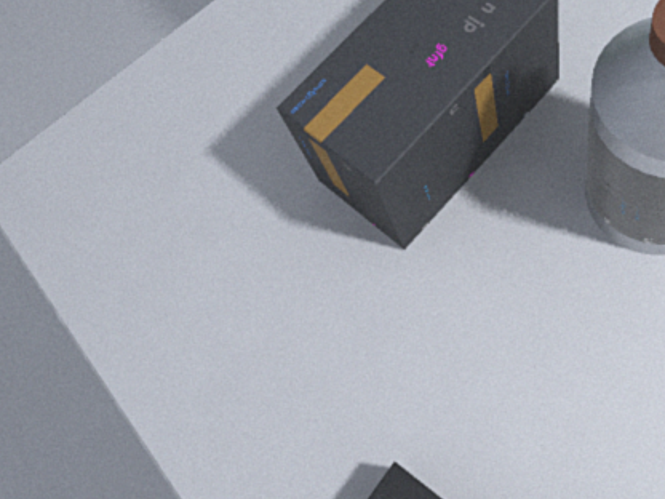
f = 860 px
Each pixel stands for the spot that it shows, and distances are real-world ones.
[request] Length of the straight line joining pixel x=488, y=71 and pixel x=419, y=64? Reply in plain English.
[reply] 31 mm or so.
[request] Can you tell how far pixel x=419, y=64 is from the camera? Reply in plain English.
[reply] Maybe 383 mm.
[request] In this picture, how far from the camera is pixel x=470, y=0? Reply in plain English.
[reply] 389 mm, roughly.
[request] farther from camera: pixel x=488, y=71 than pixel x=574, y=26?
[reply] No.
